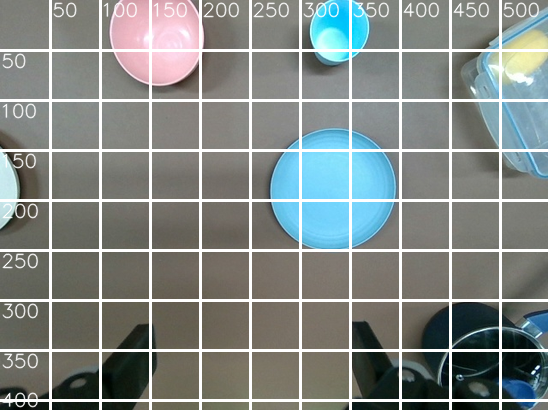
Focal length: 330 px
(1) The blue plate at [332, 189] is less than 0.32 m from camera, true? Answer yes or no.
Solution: no
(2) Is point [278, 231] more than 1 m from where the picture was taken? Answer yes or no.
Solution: no
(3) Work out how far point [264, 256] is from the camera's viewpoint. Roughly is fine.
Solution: Roughly 0.59 m from the viewpoint.
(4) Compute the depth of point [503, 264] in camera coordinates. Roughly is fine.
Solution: The depth is 0.57 m.
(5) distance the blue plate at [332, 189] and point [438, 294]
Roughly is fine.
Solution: Looks like 0.27 m.
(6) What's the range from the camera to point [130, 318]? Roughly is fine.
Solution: Depth: 0.62 m.
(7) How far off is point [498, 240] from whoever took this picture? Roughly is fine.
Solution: 0.56 m from the camera.
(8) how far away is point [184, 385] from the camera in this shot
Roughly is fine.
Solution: It's 0.64 m away.
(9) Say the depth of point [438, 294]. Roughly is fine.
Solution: Looks like 0.58 m.
